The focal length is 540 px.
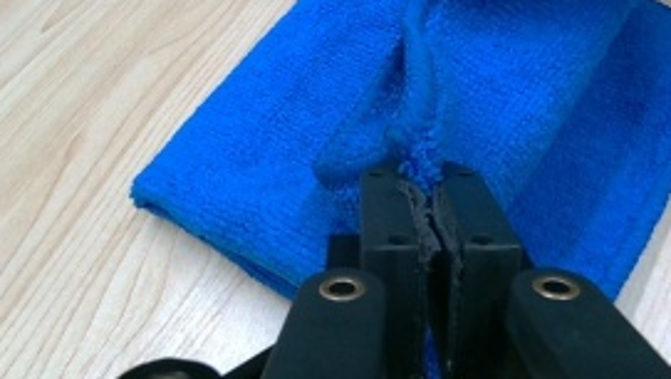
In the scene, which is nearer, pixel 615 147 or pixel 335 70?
pixel 615 147

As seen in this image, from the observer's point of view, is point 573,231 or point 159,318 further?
point 159,318

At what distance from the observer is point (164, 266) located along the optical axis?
171 millimetres

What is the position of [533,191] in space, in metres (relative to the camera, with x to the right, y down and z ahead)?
(0.056, 0.001, 0.147)

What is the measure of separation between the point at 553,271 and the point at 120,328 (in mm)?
133

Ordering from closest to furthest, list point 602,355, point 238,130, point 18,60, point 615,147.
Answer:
1. point 602,355
2. point 615,147
3. point 238,130
4. point 18,60

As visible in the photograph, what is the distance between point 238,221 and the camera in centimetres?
15.2

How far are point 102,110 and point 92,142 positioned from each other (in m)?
0.016

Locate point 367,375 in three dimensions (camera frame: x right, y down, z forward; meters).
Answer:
(0.004, 0.021, 0.059)

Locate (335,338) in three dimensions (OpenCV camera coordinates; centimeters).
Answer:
(0.0, 1.8, 6.5)

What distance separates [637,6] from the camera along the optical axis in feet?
0.587

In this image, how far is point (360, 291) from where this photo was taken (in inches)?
2.89

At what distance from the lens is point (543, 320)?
65 mm

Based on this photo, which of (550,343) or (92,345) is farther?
(92,345)

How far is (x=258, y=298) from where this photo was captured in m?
0.157

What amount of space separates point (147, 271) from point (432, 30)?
11.1 cm

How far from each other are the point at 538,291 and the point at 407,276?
20 mm

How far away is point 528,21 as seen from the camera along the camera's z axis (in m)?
0.129

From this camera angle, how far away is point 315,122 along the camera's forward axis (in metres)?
0.170

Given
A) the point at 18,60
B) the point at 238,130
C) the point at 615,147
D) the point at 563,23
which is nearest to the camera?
the point at 563,23

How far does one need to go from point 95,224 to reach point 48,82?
0.266ft

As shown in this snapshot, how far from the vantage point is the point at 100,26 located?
247mm

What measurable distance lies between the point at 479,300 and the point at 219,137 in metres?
0.119
